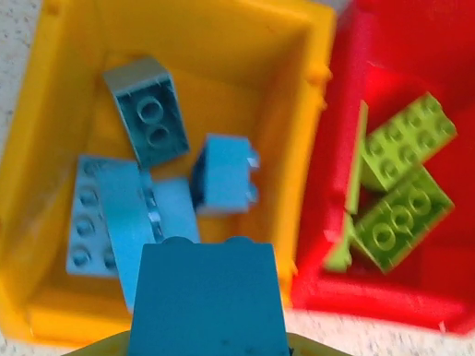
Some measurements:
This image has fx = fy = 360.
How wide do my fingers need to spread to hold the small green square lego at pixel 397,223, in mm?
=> Approx. 34 mm.
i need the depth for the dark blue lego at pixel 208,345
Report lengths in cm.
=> Approx. 7.3 cm.
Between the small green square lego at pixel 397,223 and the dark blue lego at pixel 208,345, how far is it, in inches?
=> Approx. 7.3 in.
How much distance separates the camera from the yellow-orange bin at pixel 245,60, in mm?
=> Approx. 192 mm.
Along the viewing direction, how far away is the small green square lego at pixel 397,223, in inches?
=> Approx. 8.5 in.
